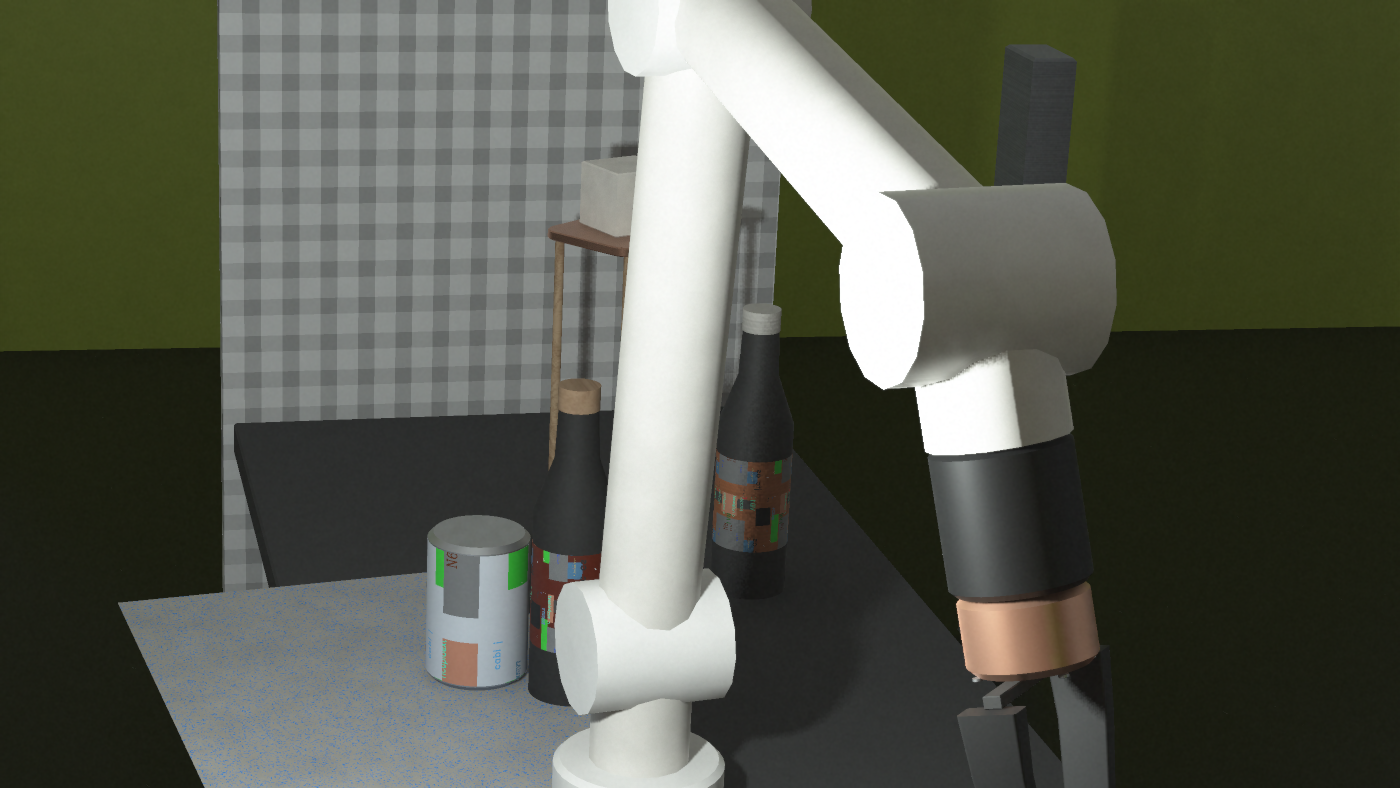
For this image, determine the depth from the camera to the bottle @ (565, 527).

About 6.0 ft

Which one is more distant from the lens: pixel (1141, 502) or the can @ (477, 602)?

Pixel (1141, 502)

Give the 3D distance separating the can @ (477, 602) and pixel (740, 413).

About 1.0 ft

